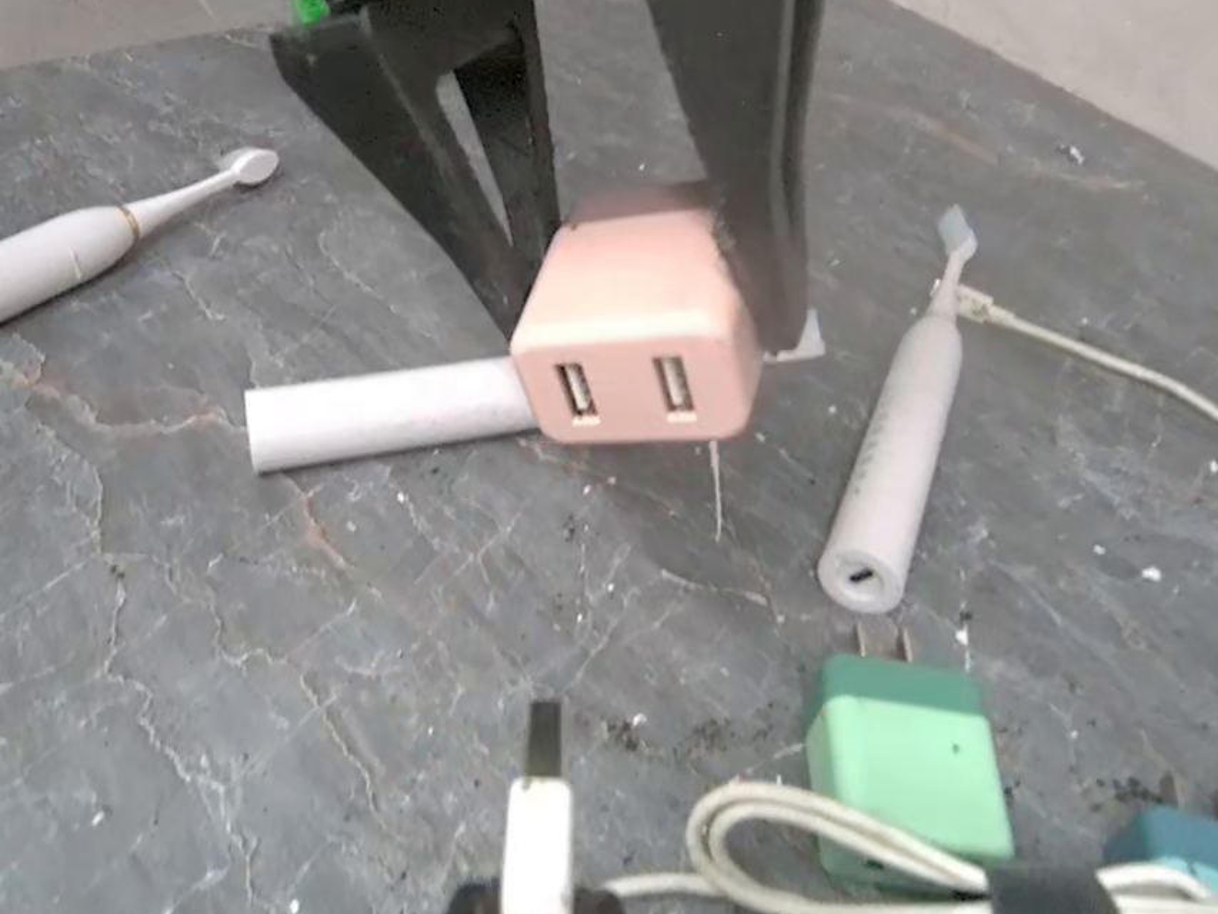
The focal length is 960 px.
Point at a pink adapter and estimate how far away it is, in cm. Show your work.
Location: (637, 352)
Opposite edges: (618, 193), (645, 441)
Size in the image = sqrt((645 - 618)^2 + (441 - 193)^2) = 249 px
True size: about 4.5 cm
Distance = focal length * true size / size in the image = 960 * 4.5 / 249 = 17.3 cm
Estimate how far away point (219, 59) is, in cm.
50.5
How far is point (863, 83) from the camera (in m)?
0.56
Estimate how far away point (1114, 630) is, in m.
0.29
